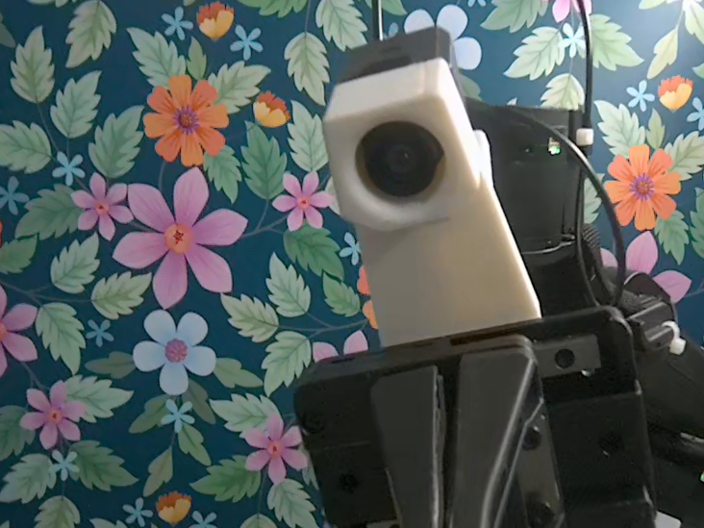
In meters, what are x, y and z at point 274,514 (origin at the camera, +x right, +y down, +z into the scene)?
(-0.085, 0.271, 0.751)

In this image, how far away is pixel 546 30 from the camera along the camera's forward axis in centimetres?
69.4

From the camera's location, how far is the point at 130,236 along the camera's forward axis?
74.7cm

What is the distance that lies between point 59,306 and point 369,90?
67.4 centimetres

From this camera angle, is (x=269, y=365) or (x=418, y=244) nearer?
(x=418, y=244)

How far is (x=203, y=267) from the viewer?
74.2cm

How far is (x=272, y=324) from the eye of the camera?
739 millimetres

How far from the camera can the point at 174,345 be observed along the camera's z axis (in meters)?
0.750

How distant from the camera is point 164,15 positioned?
0.731 m

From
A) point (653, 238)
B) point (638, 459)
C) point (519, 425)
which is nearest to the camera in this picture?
point (519, 425)

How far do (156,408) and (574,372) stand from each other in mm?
640

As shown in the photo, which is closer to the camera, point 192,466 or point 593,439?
point 593,439

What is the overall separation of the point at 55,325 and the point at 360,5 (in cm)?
46.4

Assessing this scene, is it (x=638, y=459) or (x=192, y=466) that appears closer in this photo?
(x=638, y=459)

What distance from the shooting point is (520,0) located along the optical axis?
695 mm

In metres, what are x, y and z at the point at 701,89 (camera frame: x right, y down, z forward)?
(0.393, -0.182, 0.685)

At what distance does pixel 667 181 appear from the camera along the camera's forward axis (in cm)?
69.3

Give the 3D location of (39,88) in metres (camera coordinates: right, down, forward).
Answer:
(-0.323, -0.171, 0.747)

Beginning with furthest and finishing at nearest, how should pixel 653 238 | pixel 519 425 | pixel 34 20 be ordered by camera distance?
1. pixel 34 20
2. pixel 653 238
3. pixel 519 425

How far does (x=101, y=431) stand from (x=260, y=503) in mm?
190

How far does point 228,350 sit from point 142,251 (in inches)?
5.35

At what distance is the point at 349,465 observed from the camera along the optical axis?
0.205 m

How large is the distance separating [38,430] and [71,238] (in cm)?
20.4
